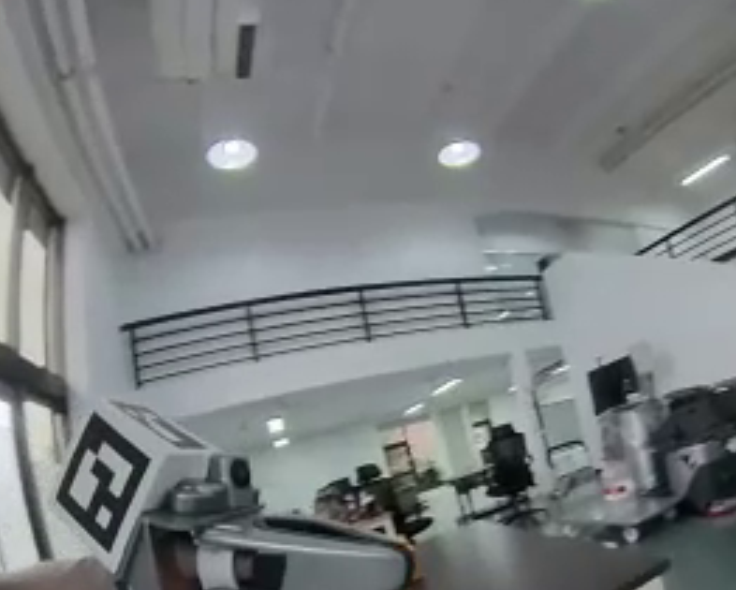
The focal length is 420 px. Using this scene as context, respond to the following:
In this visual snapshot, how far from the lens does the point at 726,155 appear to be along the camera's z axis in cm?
614.9

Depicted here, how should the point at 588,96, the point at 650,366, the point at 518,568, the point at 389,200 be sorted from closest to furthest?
1. the point at 518,568
2. the point at 650,366
3. the point at 588,96
4. the point at 389,200

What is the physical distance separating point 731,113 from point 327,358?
7207 mm

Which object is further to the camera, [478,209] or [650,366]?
[478,209]

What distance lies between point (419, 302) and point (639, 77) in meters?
4.300

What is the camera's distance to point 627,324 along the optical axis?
15.318 ft

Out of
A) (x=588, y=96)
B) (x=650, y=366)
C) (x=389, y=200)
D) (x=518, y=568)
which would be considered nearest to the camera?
(x=518, y=568)

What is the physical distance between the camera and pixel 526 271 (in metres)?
6.860

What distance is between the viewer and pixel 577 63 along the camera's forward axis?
5028 mm

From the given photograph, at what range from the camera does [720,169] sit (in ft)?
21.880

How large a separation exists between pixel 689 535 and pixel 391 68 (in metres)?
5.461

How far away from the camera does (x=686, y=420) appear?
2556 millimetres

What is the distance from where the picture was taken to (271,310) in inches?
231.83

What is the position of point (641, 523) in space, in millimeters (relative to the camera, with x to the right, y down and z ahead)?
(1982, 1693, 2463)

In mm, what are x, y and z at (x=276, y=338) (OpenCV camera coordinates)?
(-1126, 502, 5762)

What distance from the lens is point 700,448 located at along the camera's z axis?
89.59 inches

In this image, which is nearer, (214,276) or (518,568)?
(518,568)

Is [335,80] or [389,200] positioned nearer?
[335,80]

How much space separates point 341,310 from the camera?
599.0 centimetres

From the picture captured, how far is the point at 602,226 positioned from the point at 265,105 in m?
5.891

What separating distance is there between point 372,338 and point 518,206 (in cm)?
326.4

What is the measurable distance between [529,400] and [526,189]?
3.650 metres

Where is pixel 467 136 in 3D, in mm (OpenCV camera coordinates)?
(1226, -2238, 6182)
